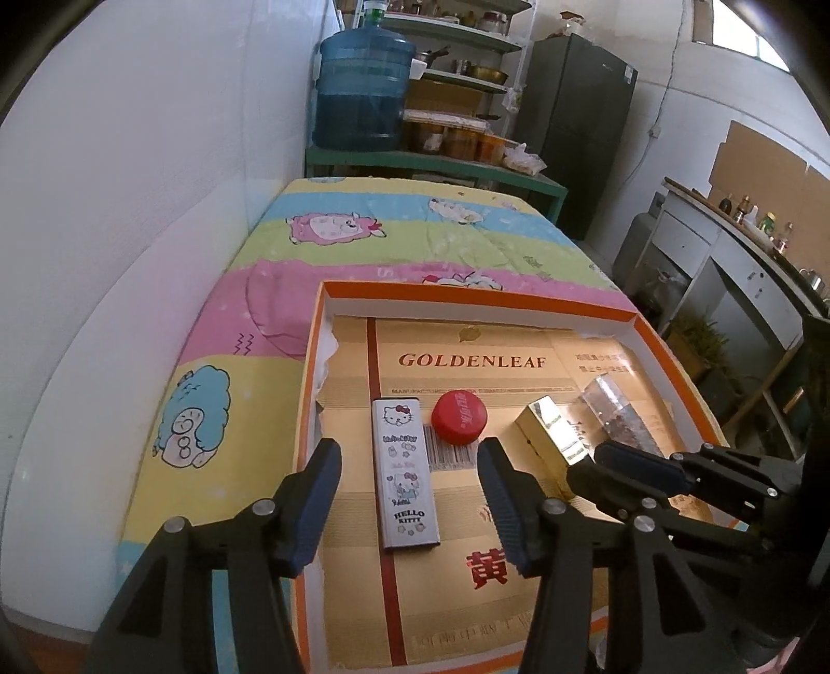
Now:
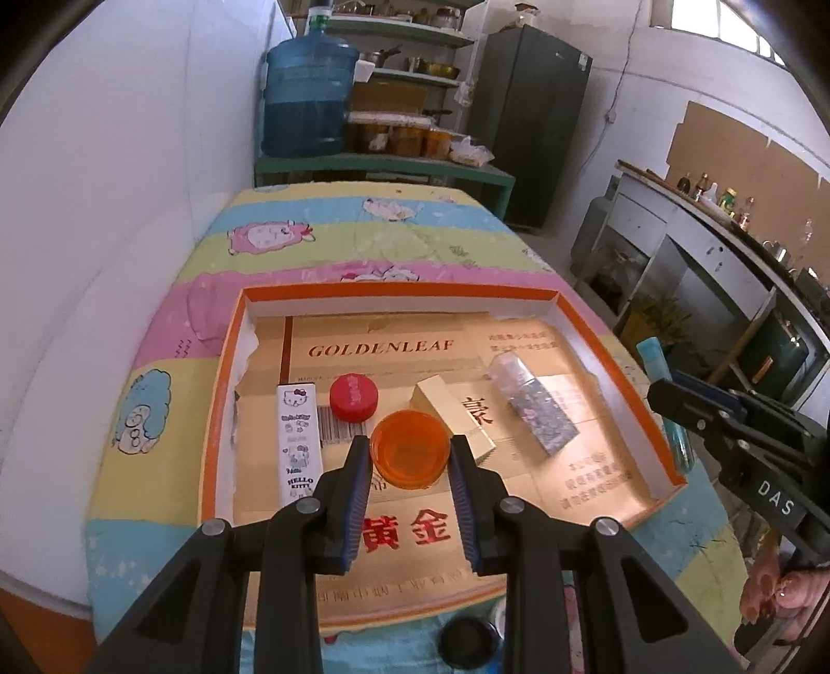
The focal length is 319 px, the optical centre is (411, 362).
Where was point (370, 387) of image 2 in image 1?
[479, 406]
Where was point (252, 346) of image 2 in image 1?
[331, 348]
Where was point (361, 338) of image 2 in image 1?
[454, 349]
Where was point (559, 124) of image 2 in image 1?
[605, 136]
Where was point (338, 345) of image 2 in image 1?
[430, 354]
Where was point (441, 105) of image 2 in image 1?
[488, 110]
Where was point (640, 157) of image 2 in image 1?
[684, 175]
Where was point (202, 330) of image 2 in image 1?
[265, 324]
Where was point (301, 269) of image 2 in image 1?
[375, 266]
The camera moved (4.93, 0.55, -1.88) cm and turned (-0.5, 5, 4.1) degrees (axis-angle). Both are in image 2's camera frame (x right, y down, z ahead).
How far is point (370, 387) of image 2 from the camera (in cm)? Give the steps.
Same point in image 1: (479, 406)
Lens distortion: small
Without the rotation = (479, 406) rotated by (0.5, -5, -4.1) degrees = (453, 399)
Parallax in x = 453 - 370 = 83 px
Pixels from centre = 453 - 411 = 42 px
Depth = (focal length × move right - pixels from centre × move ahead) / parallax = (319 × 4.93 - 42 × (-1.88)) / 83 = (1572.67 - (-78.96)) / 83 = 1651.63 / 83 = 19.9 cm
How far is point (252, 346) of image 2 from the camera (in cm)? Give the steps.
Same point in image 1: (331, 348)
Lens distortion: too large to triangulate
Estimated depth ≈ 22.3 cm
